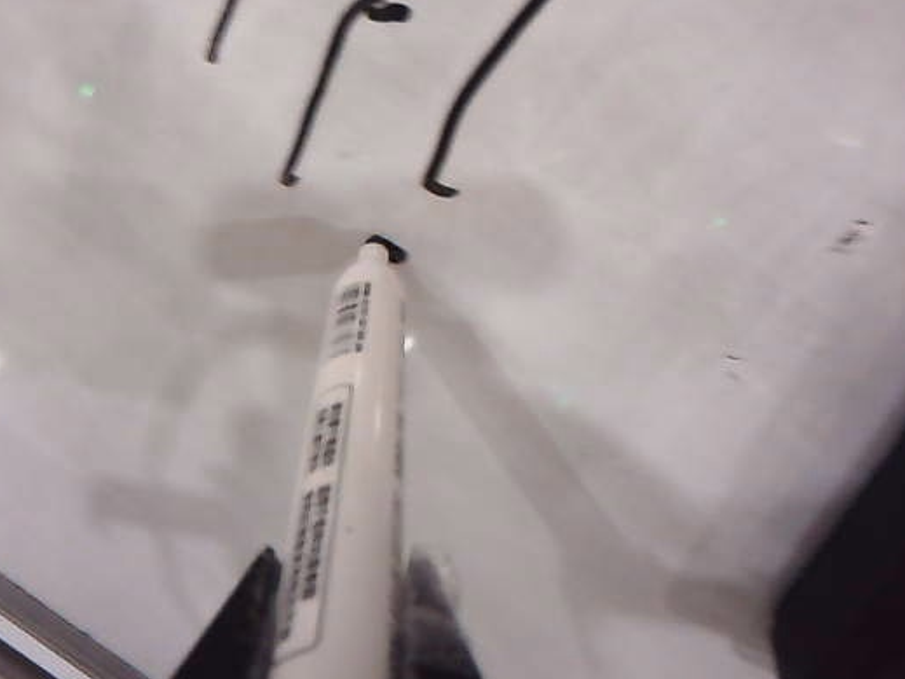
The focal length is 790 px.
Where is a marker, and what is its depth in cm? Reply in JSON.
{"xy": [351, 432], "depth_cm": 10.9}
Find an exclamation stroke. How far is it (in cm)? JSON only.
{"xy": [523, 18], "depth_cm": 15.2}
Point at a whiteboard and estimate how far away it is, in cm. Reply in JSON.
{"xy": [679, 308], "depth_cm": 16.7}
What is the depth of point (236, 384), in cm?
21.2
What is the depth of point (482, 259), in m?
0.175
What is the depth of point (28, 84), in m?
0.191
